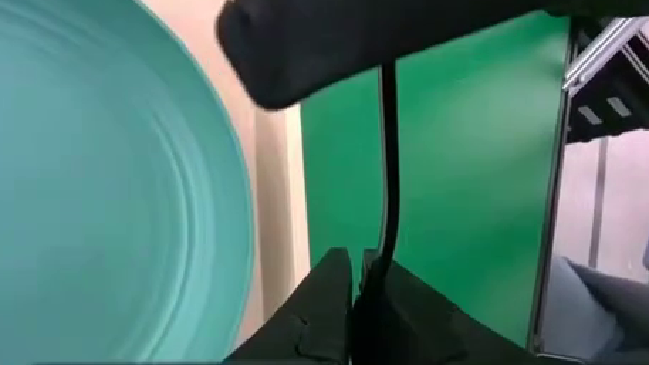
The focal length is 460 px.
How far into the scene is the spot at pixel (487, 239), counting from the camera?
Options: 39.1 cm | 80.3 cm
39.1 cm
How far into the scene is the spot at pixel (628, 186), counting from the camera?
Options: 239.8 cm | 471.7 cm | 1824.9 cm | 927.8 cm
239.8 cm
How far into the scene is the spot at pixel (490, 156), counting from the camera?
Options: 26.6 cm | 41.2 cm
41.2 cm
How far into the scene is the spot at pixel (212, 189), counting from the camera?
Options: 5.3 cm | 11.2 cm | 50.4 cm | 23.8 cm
23.8 cm
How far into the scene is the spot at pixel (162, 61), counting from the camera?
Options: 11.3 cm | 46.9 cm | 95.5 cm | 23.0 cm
23.0 cm
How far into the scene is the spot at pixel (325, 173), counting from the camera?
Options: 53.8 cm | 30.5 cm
30.5 cm
